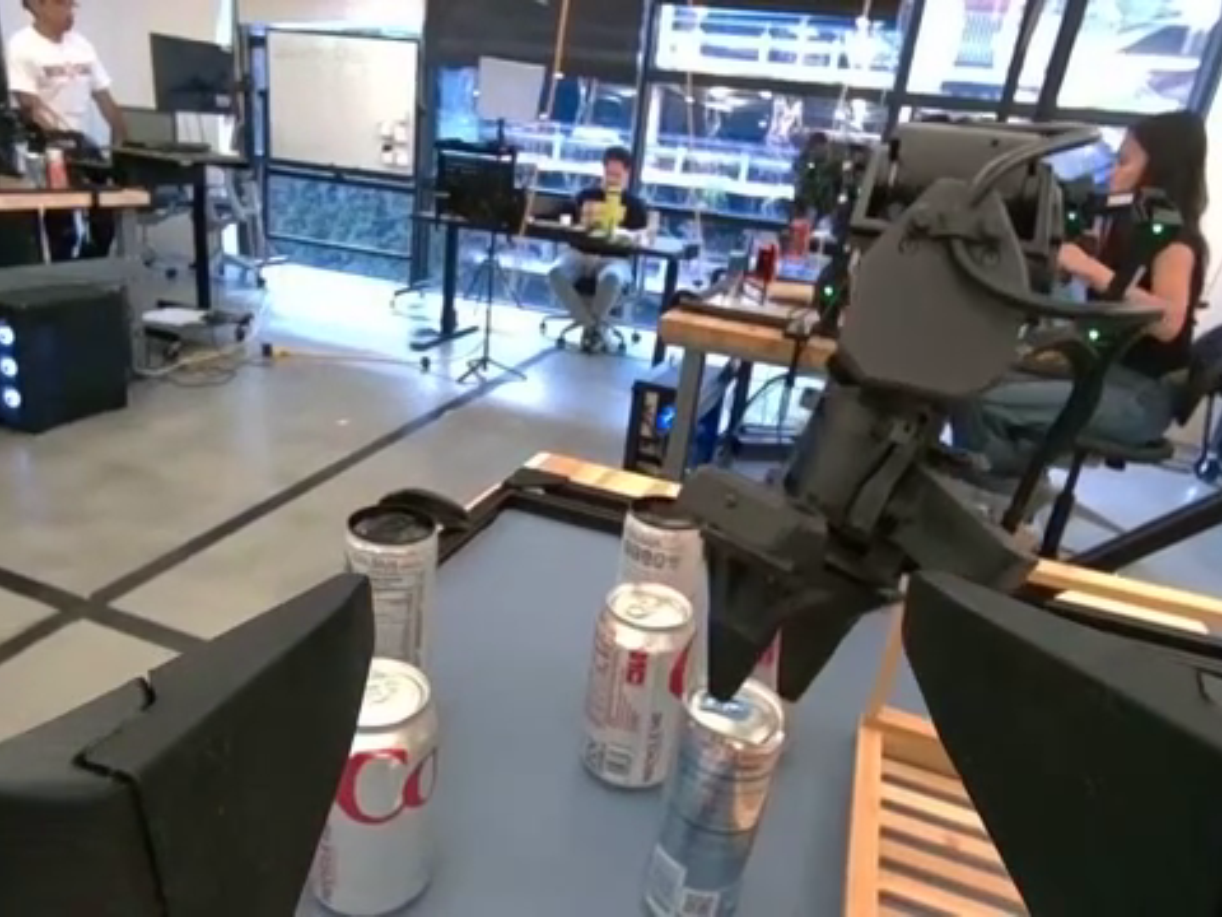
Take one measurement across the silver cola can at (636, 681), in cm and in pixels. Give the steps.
Physical span: about 13.0 cm
Edges: (621, 786), (651, 585)
Span in the image = sqrt((651 - 621)^2 + (786 - 585)^2) = 203 px
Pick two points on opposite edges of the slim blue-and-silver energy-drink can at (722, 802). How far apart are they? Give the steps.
Physical span: about 4.7 cm
Edges: (668, 790), (762, 811)
Span in the image = sqrt((762 - 668)^2 + (811 - 790)^2) = 96 px
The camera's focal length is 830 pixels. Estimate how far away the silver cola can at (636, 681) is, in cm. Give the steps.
Depth = focal length * physical span / span in the image = 830 * 13.0 / 203 = 53.2 cm
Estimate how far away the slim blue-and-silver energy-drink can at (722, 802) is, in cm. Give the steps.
Depth = focal length * physical span / span in the image = 830 * 4.7 / 96 = 40.6 cm
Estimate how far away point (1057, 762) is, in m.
0.078
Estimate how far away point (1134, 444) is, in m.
1.864
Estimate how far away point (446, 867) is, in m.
0.463
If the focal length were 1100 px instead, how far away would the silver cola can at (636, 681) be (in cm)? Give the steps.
Depth = focal length * physical span / span in the image = 1100 * 13.0 / 203 = 70.4 cm
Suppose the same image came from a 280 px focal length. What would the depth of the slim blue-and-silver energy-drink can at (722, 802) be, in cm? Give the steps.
Depth = focal length * physical span / span in the image = 280 * 4.7 / 96 = 13.7 cm
